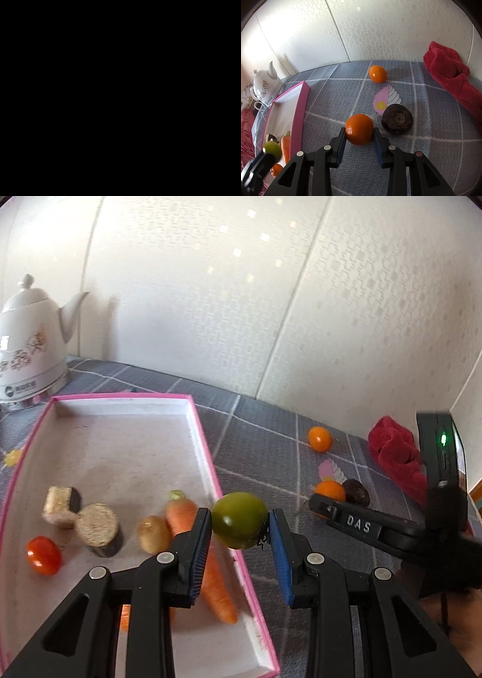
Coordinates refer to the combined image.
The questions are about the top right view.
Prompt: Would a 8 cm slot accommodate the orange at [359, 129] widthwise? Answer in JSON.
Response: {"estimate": true}

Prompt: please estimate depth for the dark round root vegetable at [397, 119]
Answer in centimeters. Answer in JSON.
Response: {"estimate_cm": 10.8}

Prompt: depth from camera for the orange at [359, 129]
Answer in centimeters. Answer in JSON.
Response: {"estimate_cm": 10.6}

